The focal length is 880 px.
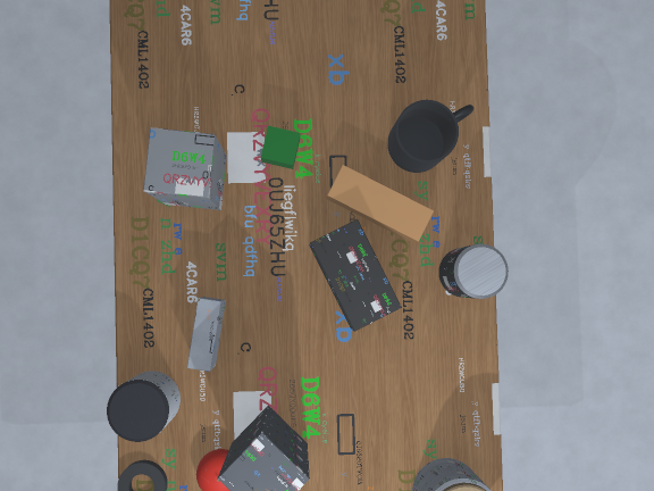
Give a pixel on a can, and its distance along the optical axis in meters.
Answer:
(143, 406), 1.040 meters

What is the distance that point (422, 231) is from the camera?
112.5 centimetres

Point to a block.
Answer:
[379,205]

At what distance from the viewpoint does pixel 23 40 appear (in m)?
2.055

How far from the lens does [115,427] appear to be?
1038 mm

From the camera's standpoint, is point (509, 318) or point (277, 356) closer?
point (277, 356)

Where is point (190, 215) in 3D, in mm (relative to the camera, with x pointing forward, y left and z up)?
(1162, 181, 40)

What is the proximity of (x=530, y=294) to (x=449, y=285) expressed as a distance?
1012 millimetres

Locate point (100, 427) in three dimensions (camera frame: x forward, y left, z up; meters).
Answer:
(2.022, 0.523, -0.421)

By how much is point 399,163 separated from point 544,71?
3.537 ft

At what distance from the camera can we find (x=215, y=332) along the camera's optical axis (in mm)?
1079

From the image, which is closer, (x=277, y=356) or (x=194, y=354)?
(x=194, y=354)

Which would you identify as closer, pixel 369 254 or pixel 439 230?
pixel 369 254

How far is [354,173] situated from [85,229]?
1.095 metres

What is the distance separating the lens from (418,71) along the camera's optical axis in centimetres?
118.1

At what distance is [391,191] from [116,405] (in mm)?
430

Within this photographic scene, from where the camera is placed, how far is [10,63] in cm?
205.2

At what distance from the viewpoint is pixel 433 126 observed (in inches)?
46.22

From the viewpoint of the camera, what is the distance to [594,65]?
6.888ft
